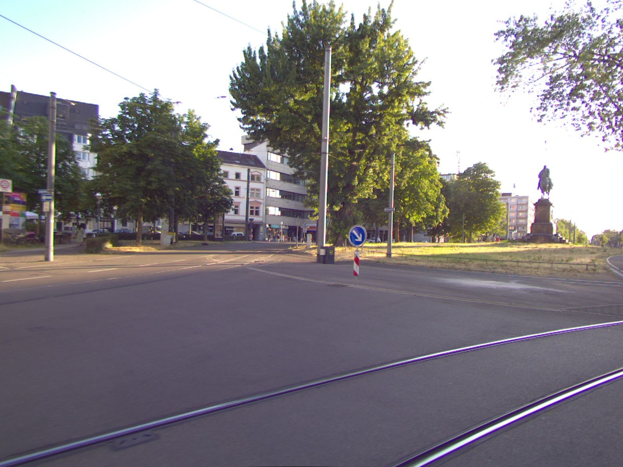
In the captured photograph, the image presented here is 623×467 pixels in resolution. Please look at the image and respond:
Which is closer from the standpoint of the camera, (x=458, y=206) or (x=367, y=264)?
(x=367, y=264)

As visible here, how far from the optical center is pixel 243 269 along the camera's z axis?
14322 mm

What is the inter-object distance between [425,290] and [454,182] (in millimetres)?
74013

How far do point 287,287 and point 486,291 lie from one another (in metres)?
5.53

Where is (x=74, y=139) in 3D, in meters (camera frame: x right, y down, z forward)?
(-41.77, -15.95, 66.09)

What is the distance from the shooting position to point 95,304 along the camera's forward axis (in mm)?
6991

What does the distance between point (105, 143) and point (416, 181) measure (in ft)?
114

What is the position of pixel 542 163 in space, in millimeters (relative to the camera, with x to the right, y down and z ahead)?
(32718, -9517, 55850)

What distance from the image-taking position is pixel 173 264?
16216 mm

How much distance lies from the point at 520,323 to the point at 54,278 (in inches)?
468

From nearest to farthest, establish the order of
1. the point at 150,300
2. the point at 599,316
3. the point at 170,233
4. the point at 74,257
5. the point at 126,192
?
the point at 150,300 < the point at 599,316 < the point at 74,257 < the point at 126,192 < the point at 170,233

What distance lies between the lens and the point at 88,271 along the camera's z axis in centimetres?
1281

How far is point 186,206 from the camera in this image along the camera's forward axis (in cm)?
3641

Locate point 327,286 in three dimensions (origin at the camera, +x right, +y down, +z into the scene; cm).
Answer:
(43, 141, 1067)

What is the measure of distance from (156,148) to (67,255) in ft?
33.4

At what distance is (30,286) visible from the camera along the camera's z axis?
360 inches

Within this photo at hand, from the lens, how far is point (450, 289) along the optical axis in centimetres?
1101

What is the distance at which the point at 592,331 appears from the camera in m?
6.91

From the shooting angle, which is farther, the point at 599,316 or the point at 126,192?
the point at 126,192

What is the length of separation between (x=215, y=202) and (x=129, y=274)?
35.4 meters

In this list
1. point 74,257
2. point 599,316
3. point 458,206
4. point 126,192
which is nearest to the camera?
point 599,316

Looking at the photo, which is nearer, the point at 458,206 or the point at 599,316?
the point at 599,316

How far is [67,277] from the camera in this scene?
35.4 ft
